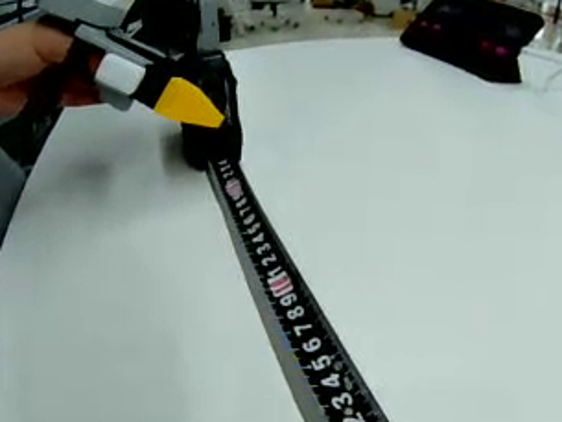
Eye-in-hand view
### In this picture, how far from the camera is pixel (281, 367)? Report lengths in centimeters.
The camera is 16.5cm from pixel (281, 367).

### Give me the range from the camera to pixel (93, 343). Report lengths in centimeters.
It's about 18.0cm away.

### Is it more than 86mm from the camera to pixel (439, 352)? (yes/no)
Yes

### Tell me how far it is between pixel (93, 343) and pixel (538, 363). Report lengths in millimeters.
roughly 224mm

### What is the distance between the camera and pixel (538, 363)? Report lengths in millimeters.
Close to 143mm.

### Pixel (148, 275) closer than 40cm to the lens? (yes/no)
Yes

